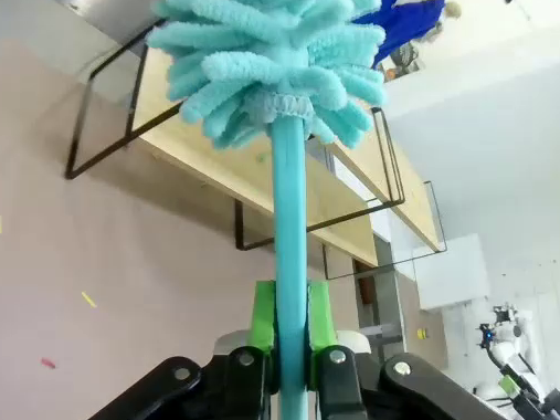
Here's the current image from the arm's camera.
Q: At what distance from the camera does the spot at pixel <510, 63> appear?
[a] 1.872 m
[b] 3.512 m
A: a
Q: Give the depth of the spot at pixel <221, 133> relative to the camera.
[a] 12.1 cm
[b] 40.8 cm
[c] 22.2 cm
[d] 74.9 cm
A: a
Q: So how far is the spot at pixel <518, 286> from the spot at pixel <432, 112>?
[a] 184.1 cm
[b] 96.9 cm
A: a
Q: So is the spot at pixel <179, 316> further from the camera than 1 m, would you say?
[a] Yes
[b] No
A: b
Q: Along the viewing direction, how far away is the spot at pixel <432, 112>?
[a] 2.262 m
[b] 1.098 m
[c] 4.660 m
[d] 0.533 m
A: a
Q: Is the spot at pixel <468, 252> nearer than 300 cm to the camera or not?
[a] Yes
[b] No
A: a
